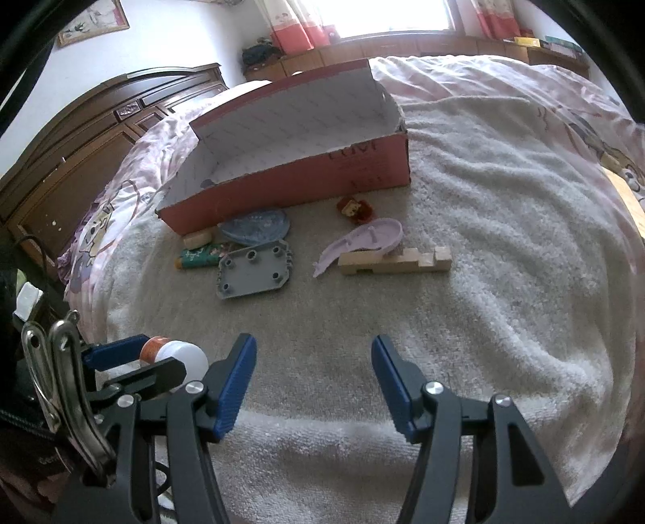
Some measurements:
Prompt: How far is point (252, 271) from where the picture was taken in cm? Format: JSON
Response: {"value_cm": 19.7}

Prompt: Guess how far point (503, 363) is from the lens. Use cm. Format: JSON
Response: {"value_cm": 10.2}

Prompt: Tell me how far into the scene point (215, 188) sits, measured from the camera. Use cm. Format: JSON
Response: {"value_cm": 20.8}

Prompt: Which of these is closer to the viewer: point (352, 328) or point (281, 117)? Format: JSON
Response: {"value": "point (352, 328)"}

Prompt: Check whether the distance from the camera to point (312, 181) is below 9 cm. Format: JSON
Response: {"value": false}

